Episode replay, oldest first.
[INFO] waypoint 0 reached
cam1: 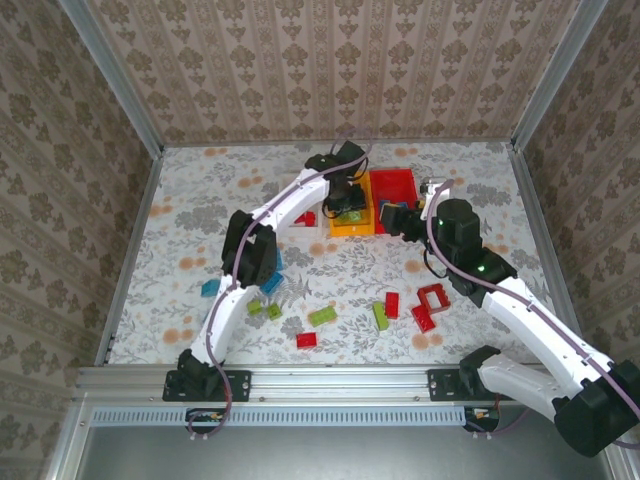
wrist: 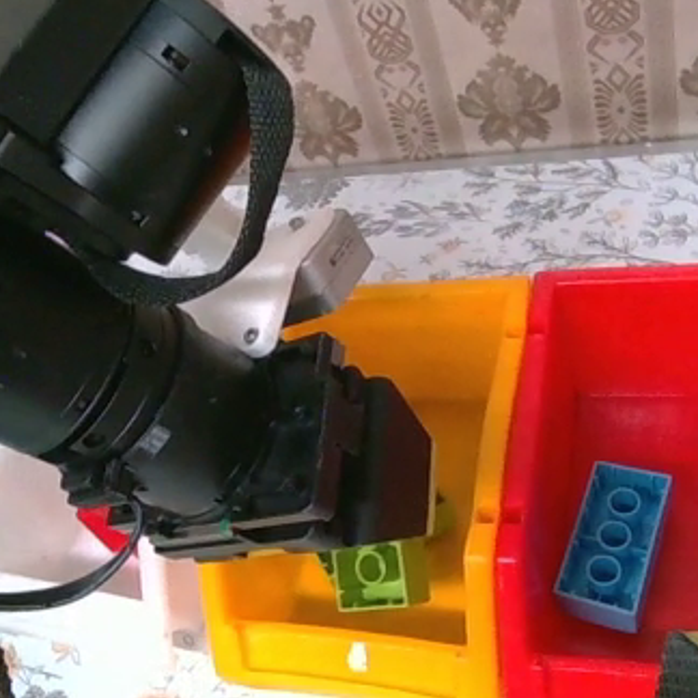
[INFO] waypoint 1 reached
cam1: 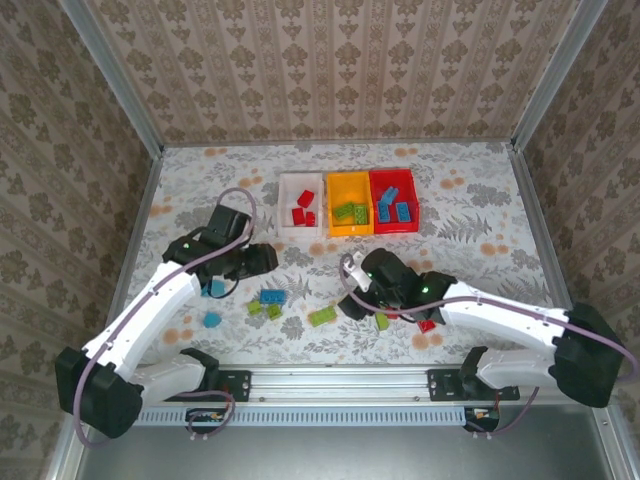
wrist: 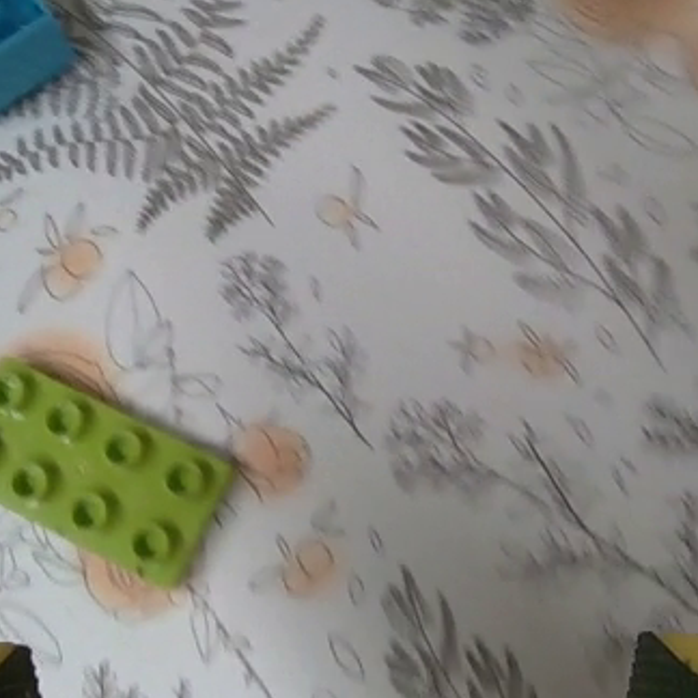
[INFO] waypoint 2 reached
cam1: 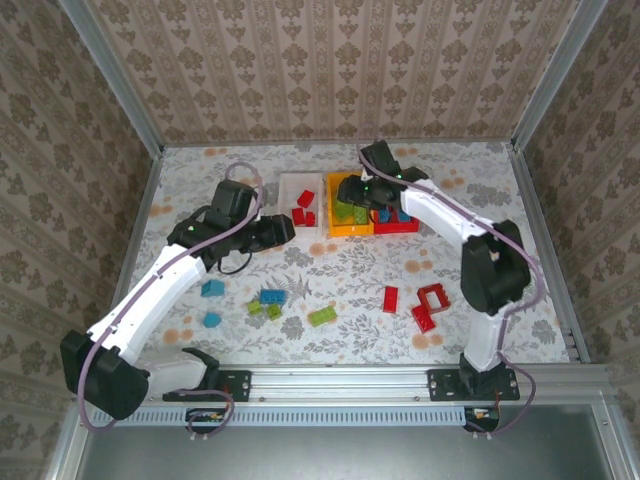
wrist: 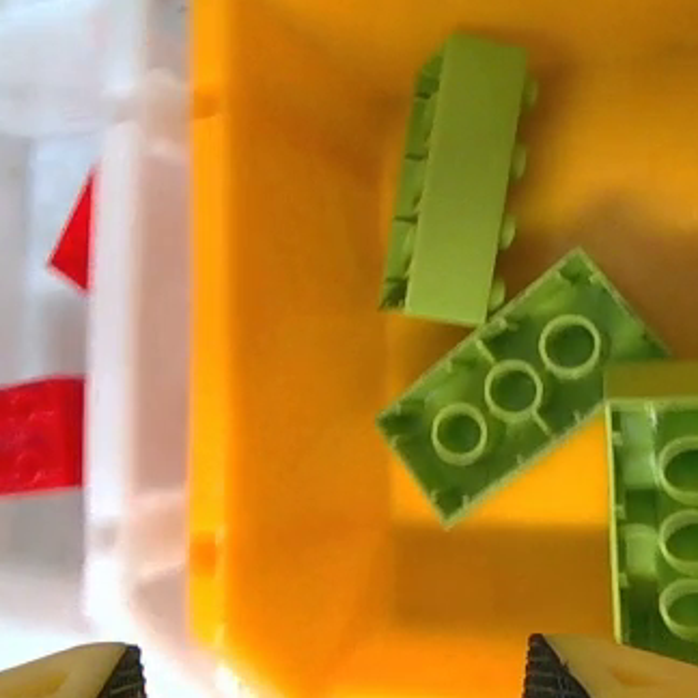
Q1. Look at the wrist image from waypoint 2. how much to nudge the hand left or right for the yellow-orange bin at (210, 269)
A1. The side offset from the fingertips to the yellow-orange bin at (210, 269) works out to 2.3 cm to the left.

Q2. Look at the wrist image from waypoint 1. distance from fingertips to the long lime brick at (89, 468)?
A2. Straight-line range from the fingertips to the long lime brick at (89, 468): 11.6 cm.

